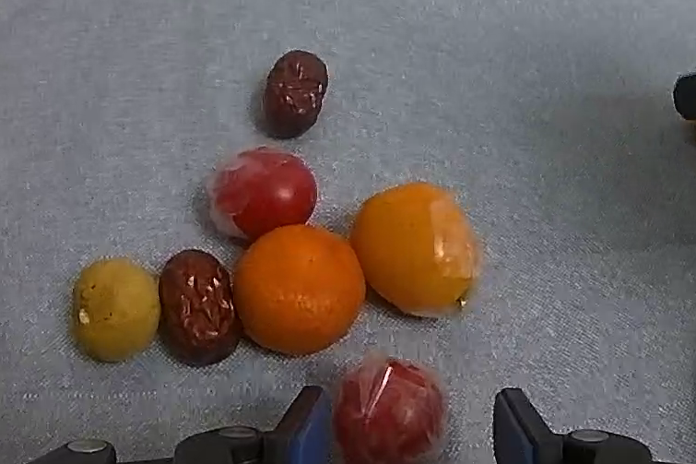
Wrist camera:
Edge to edge, the orange fruit @ (296, 284) spans 4 centimeters.
Of the dark red date @ (296, 89) and the yellow-green round fruit @ (116, 302), the one sitting further away is the dark red date.
The camera's distance to the orange fruit @ (296, 284) comes out to 18 centimeters.
